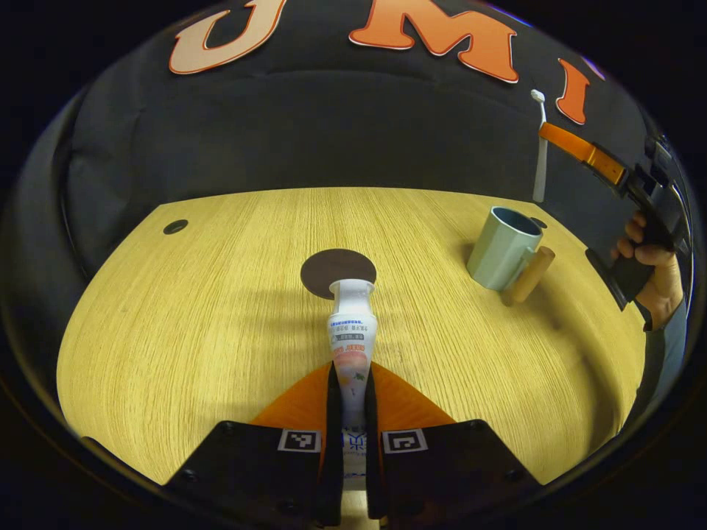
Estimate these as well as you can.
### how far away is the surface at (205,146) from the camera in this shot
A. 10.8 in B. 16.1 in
B

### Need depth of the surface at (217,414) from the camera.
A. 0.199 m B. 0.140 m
B

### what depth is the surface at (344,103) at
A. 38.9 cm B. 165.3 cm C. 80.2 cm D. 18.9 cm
A

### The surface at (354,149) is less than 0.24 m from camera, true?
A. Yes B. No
B

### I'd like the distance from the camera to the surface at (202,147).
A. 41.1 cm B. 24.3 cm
A

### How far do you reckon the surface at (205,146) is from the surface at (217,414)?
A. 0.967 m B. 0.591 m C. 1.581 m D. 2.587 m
B

